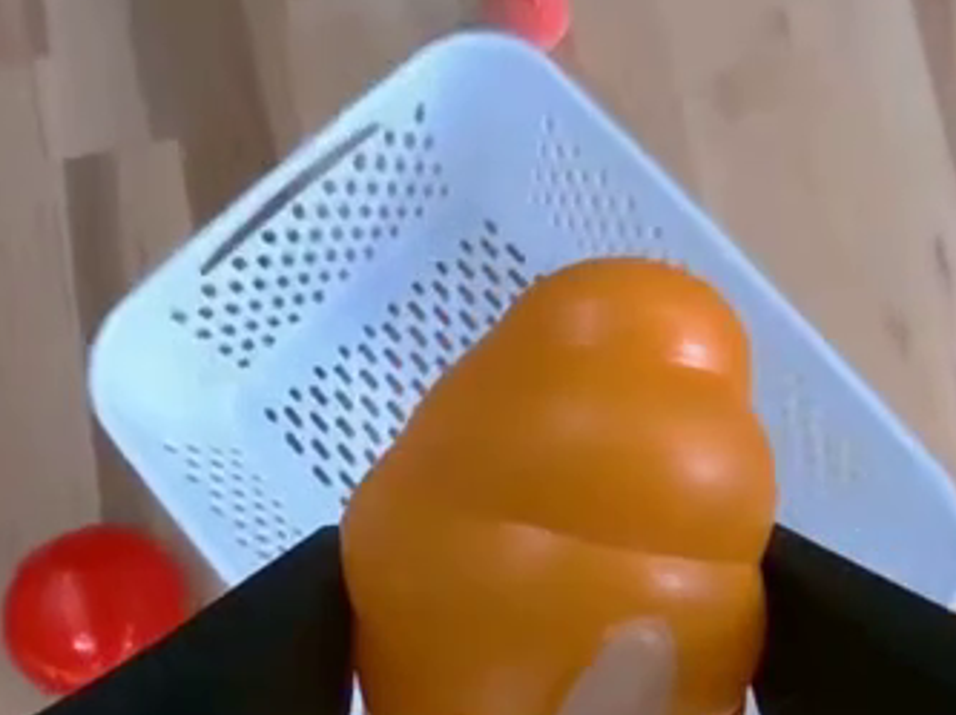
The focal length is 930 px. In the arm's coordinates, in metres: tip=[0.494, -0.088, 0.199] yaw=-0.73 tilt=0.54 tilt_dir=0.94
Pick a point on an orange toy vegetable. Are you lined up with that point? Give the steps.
Orange toy vegetable: pixel (564, 564)
Where the gripper would land: (562, 561)
Gap right in the picture ≈ -0.001 m
Gap up in the picture ≈ -0.001 m
Picture right, in the arm's axes = (cos(yaw), sin(yaw)) = (cos(-0.73), sin(-0.73)) = (0.745, -0.667)
Picture up, in the arm's axes = (-sin(yaw), cos(yaw)) = (0.667, 0.745)
Move = gap right × picture right + gap up × picture up = -0.001 × (0.745, -0.667) + (-0.001) × (0.667, 0.745) = (-0.001, 0.000) m
Goal = tip + move = (0.494, -0.088) + (-0.001, 0.000) = (0.493, -0.088) m
Distance to move = √((-0.001)² + 0.000²) = 0.001 m
Lined up (within 0.02 m)? 0.001 < 0.02, so yes
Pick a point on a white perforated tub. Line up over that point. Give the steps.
White perforated tub: pixel (394, 346)
Where the gripper would land: (562, 561)
Gap right in the picture ≈ -0.049 m
Gap up in the picture ≈ 0.074 m
Picture right, in the arm's axes = (cos(yaw), sin(yaw)) = (cos(-0.73), sin(-0.73)) = (0.745, -0.667)
Picture up, in the arm's axes = (-sin(yaw), cos(yaw)) = (0.667, 0.745)
Move = gap right × picture right + gap up × picture up = -0.049 × (0.745, -0.667) + 0.074 × (0.667, 0.745) = (0.013, 0.088) m
Goal = tip + move = (0.494, -0.088) + (0.013, 0.088) = (0.507, 0.000) m
Distance to move = √(0.013² + 0.088²) = 0.089 m
Lined up to begin with (within 0.02 m)? 0.089 ≥ 0.02, so no
